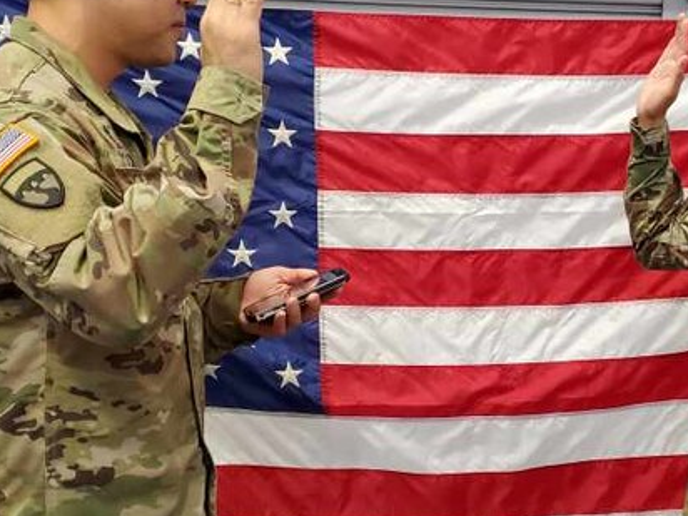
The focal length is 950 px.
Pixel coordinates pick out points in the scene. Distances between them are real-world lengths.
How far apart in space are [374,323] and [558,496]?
0.60 metres

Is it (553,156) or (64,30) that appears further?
(553,156)

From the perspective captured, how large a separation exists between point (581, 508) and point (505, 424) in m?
0.28

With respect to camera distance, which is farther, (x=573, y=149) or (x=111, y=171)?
(x=573, y=149)

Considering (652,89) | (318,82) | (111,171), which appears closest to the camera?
(111,171)

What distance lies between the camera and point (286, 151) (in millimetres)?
2149

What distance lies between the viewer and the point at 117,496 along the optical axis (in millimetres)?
1329

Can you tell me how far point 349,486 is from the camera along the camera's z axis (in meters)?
2.18

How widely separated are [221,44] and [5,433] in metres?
0.58

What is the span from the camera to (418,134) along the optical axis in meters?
2.15

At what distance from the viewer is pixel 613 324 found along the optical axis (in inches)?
85.9

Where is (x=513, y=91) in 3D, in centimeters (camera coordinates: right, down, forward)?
(39, -38, 217)

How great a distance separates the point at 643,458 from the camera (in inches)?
86.3

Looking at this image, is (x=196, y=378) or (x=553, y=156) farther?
(x=553, y=156)

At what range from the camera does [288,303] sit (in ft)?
4.96

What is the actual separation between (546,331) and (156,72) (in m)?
1.06

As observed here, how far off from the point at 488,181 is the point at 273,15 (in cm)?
60

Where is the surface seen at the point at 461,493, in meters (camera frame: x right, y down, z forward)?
(0.28, 0.55, 2.19)

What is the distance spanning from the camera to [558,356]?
86.0 inches

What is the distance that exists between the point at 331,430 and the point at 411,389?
204 mm

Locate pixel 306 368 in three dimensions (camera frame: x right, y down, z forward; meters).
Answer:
(-0.08, 0.25, 2.16)

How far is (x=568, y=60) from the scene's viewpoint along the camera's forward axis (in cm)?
217

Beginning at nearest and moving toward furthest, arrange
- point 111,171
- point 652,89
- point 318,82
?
point 111,171
point 652,89
point 318,82
